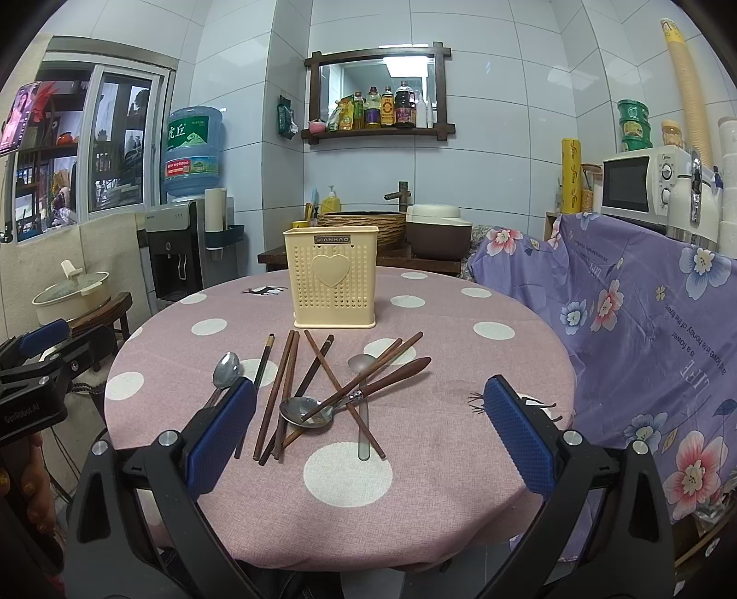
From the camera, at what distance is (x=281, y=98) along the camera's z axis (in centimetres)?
103.3

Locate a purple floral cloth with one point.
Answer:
(645, 323)

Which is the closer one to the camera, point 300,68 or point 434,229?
point 434,229

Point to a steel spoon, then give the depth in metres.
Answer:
(226, 371), 0.299 metres

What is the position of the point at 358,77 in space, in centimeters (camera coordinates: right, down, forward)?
(-5.7, -117.3, 117.5)

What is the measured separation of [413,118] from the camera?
110.9 centimetres

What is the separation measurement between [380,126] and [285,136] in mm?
449

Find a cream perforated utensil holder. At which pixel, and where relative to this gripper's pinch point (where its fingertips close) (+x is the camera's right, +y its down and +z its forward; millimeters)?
[333,284], offset (-56, -57, 298)

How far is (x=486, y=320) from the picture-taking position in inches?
18.68

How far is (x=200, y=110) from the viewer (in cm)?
80.3

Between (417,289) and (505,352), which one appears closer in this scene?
(505,352)

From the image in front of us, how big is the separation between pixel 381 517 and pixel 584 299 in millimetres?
977

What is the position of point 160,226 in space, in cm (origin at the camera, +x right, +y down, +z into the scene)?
(-84.7, -28.7, 89.3)

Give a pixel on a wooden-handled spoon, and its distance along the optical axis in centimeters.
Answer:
[350, 399], 27.1 centimeters

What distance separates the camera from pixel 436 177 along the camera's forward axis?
1.278 metres

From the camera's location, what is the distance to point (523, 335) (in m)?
0.414

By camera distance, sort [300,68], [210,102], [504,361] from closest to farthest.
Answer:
[504,361]
[210,102]
[300,68]

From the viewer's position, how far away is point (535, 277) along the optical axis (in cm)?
83.1

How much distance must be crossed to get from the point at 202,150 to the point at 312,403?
1.120 metres

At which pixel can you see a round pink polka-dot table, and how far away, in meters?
(415, 498), 0.170 meters

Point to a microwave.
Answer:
(645, 184)

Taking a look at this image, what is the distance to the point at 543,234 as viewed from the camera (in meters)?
1.238

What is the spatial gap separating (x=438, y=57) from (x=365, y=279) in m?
1.369
